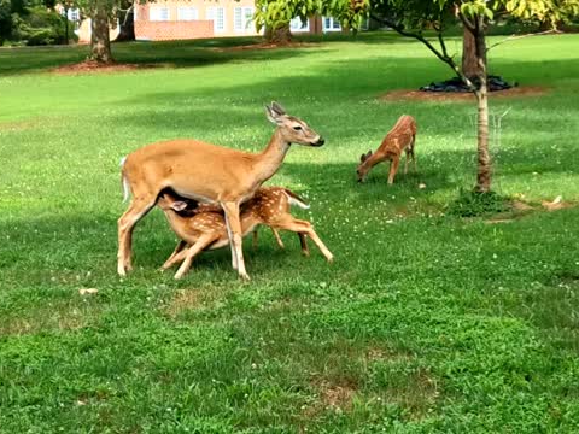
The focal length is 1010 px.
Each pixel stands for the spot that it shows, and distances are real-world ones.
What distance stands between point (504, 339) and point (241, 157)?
2955 mm

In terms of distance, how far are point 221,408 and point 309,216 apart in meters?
5.59

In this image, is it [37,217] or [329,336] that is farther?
[37,217]

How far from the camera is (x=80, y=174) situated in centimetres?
1430

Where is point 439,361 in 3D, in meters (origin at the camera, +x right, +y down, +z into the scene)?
(0.88, 0.85, 5.95)

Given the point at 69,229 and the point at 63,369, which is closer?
the point at 63,369

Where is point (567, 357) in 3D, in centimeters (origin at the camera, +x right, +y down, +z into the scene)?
(163, 82, 593)

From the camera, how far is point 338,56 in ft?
135

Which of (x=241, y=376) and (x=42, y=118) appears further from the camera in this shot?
(x=42, y=118)

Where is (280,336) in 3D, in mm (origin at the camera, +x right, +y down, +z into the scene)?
(-58, 770, 6481)

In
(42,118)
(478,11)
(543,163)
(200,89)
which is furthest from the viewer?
(200,89)

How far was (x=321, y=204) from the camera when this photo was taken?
453 inches

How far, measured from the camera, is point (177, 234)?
8212mm

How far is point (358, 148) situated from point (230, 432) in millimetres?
11373

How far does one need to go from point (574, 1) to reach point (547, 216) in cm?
250

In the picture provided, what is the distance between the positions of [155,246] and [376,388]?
14.3 ft

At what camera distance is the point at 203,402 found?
5.40 metres

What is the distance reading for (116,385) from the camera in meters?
5.70

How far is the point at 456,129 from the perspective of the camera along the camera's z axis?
717 inches

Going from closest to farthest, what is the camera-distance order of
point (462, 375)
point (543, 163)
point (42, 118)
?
point (462, 375), point (543, 163), point (42, 118)

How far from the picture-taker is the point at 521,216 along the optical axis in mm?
10419

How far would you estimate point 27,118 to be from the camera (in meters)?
22.7

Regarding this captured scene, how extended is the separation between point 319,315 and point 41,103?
20978 mm
